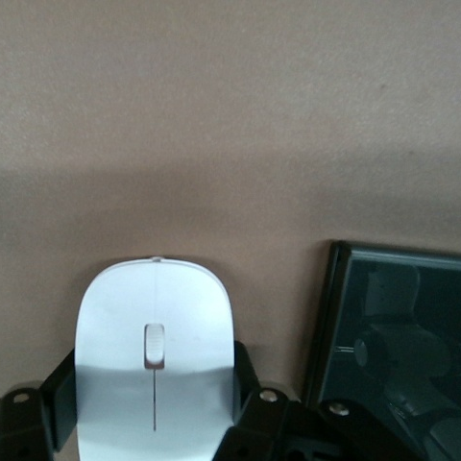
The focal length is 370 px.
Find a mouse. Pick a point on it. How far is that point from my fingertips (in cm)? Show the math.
Where the fingertips would meet: at (159, 375), depth ≈ 16.4 cm
Mouse: at (155, 360), depth ≈ 12.5 cm
Ahead = object depth − fingertip depth = 12.5 − 16.4 = -3.9 cm
Right of the fingertips ≈ 0.1 cm
Down from the fingertips ≈ -2.0 cm
Straight-line distance = √(ahead² + right² + down²) = √((-3.9)² + 0.1² + (-2.0)²) = 4.4 cm
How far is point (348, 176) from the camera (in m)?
0.136
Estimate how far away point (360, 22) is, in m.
0.125
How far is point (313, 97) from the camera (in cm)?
13.0
